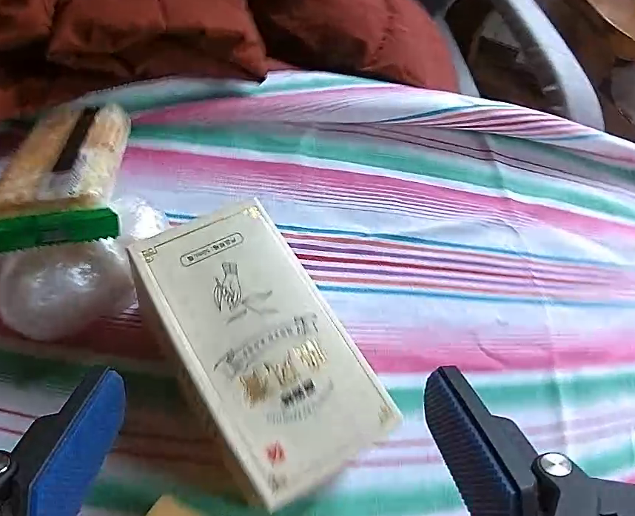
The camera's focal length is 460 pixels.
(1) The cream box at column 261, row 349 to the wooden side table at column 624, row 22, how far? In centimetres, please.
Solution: 80.9
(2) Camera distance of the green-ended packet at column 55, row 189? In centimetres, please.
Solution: 14.2
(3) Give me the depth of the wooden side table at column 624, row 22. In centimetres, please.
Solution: 56.4
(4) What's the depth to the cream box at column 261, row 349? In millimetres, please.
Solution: 138
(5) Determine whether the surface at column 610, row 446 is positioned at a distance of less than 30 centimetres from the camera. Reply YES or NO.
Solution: YES
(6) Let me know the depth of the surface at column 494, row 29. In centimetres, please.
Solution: 104.1
